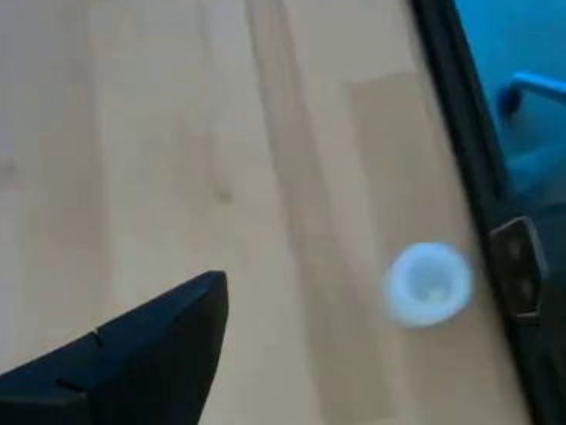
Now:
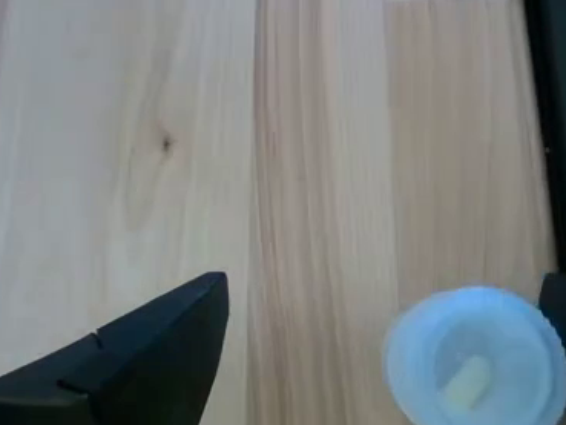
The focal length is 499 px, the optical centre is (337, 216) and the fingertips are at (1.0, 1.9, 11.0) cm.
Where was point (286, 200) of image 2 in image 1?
[305, 218]
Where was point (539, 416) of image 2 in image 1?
[462, 296]
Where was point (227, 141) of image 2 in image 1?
[262, 188]
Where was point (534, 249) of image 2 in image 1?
[456, 218]
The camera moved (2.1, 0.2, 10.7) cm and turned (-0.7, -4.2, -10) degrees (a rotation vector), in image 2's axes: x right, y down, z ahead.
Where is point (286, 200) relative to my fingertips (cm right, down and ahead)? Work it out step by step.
Match in image 1: (305, 218)
Lens distortion: small
Without the rotation = (305, 218) rotated by (0.7, 4.2, 10) degrees = (342, 210)
Disparity in x = 342 - 286 = 56 px
Pixels from centre = 342 - 337 = 5 px
Depth = (focal length * move right - pixels from centre * move ahead) / disparity = (499 * 2.1 - 5 * 10.7) / 56 = (1047.9 - 53.5) / 56 = 994.4 / 56 = 17.8 cm
Right of the camera = (x - centre x) * depth / focal length = (286 - 337) * 17.8 / 499 = -1.8 cm
Down from the camera = (y - centre y) * depth / focal length = (200 - 216) * 17.8 / 499 = -0.6 cm
From the fingertips = (right, down, depth) - fingertips = (-1.8, -0.6, 17.8) - (1.0, 1.9, 11.0) = (-2.8, -2.5, 6.8) cm
Between the fingers? no
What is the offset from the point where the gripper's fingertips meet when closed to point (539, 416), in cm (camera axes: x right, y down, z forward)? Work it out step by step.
Match in image 1: (462, 296)
Lens distortion: small
Without the rotation = (462, 296) rotated by (0.7, 4.2, 10) degrees = (485, 315)
Disparity in y = 315 - 416 = -101 px
Pixels from centre = 315 - 216 = 99 px
Depth = (focal length * move down - pixels from centre * move ahead) / disparity = (499 * 0.2 - 99 * 10.7) / (-101) = (99.8 - 1059.3) / (-101) = -959.5 / (-101) = 9.5 cm
Right of the camera = (x - centre x) * depth / focal length = (539 - 337) * 9.5 / 499 = 3.8 cm
Down from the camera = (y - centre y) * depth / focal length = (416 - 216) * 9.5 / 499 = 3.8 cm
From the fingertips = (right, down, depth) - fingertips = (3.8, 3.8, 9.5) - (1.0, 1.9, 11.0) = (2.8, 1.9, -1.5) cm
Between the fingers? maybe
